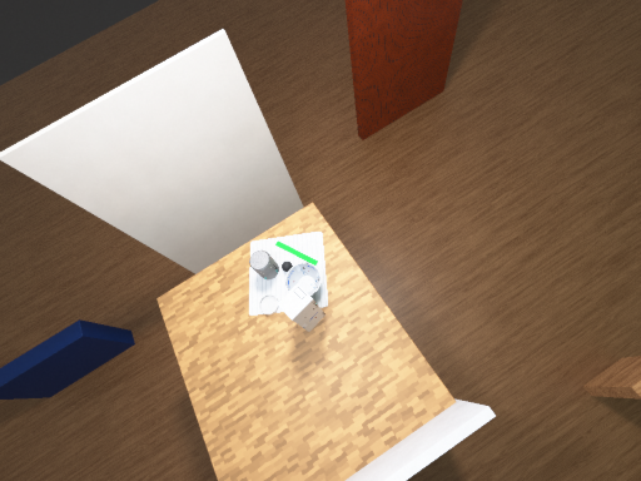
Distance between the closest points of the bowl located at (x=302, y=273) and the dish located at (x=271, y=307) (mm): 60 mm
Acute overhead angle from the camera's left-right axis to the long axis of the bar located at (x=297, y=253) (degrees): 31°
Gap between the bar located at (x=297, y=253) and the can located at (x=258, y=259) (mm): 56 mm
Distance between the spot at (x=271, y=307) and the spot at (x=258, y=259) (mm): 175 mm
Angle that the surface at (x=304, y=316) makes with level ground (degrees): 89°
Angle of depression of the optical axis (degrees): 64°
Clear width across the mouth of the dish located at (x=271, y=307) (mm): 65 mm
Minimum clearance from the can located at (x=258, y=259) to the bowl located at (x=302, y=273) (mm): 52 mm
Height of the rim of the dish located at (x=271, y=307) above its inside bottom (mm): 13 mm
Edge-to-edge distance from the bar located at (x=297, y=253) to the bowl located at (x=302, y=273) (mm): 32 mm
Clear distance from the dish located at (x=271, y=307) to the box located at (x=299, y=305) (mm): 74 mm
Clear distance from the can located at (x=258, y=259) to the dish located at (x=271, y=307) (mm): 58 mm
